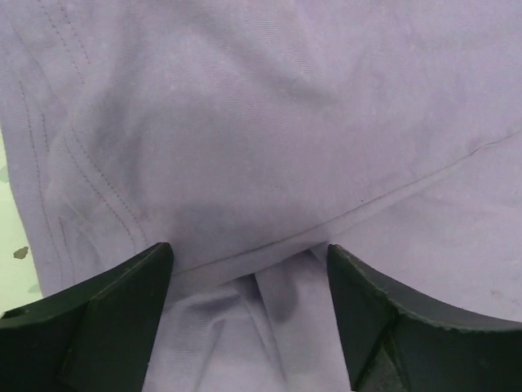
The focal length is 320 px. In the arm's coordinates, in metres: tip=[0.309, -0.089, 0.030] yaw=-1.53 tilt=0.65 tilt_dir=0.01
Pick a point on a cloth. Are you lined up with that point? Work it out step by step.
Cloth: at (245, 134)
Where the gripper would land if lowered straight down: (248, 246)
Offset right in the picture ≈ -0.002 m
Offset up in the picture ≈ 0.053 m
Picture right, in the arm's axes = (cos(yaw), sin(yaw)) = (cos(-1.53), sin(-1.53)) = (0.041, -0.999)
Picture up, in the arm's axes = (-sin(yaw), cos(yaw)) = (0.999, 0.041)
Move = offset right · picture right + offset up · picture up = -0.002 · (0.041, -0.999) + 0.053 · (0.999, 0.041) = (0.053, 0.004) m
New position = tip + move = (0.309, -0.089) + (0.053, 0.004) = (0.362, -0.085) m
Distance to move = √(0.053² + 0.004²) = 0.053 m
Lined up (within 0.02 m)? 0.053 ≥ 0.02, so no
